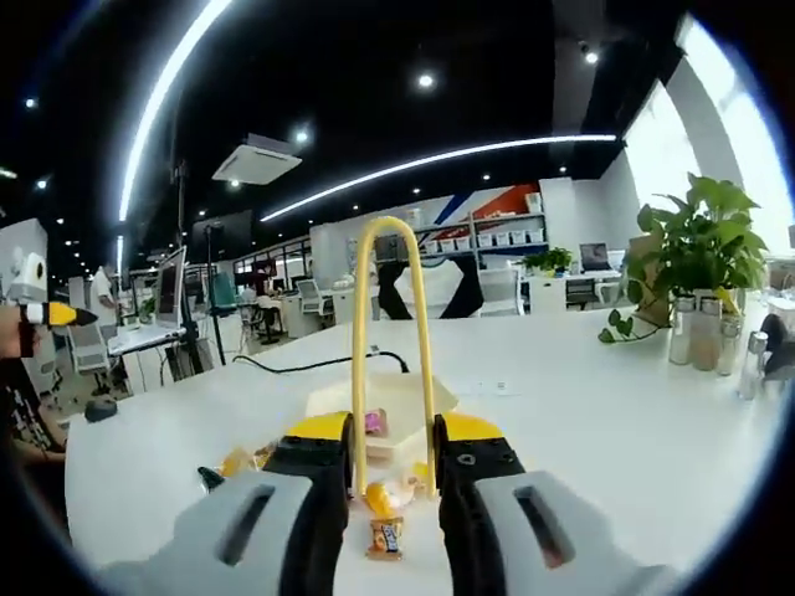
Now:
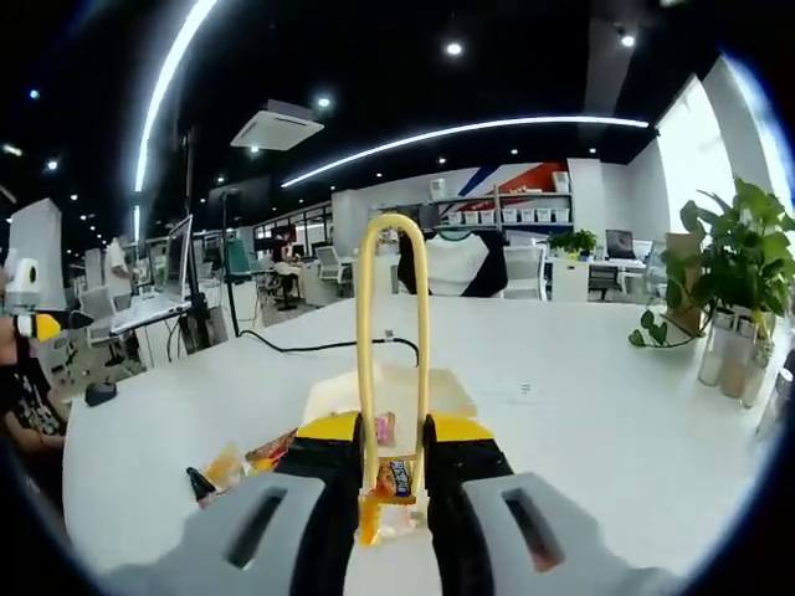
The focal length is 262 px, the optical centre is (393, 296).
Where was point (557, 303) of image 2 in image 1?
[535, 316]
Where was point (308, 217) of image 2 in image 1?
[287, 252]
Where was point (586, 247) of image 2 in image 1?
[562, 264]
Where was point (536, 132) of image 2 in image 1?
[507, 156]
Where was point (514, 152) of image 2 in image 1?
[487, 177]
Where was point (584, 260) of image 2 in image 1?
[560, 276]
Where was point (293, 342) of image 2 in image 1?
[285, 363]
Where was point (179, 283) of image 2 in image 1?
[174, 311]
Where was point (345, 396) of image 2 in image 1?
[340, 402]
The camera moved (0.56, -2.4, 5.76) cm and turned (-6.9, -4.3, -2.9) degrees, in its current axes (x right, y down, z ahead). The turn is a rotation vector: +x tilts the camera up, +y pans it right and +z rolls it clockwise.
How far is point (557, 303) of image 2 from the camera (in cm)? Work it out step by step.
Match in image 1: (535, 316)
Lens distortion: too large to triangulate
Depth by eye ≈ 75.5 cm
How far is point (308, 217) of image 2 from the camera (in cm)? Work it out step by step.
Match in image 1: (287, 252)
Lens distortion: too large to triangulate
Depth by eye ≈ 557.5 cm
